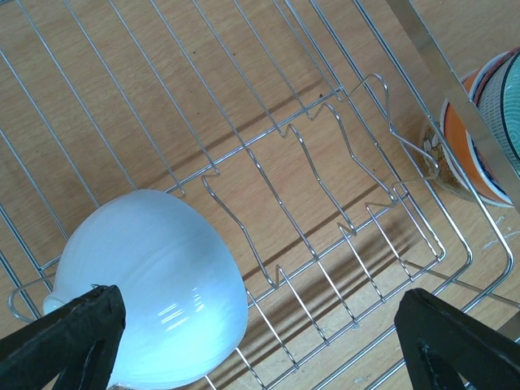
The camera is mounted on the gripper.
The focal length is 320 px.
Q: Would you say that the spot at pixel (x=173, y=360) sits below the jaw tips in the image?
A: yes
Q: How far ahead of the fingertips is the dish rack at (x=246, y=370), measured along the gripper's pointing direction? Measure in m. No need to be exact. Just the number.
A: 0.10
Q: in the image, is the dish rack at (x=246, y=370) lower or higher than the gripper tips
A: lower
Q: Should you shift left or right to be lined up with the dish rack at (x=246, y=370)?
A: left
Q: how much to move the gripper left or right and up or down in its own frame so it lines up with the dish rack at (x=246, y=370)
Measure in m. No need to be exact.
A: left by 0.01; down by 0.18
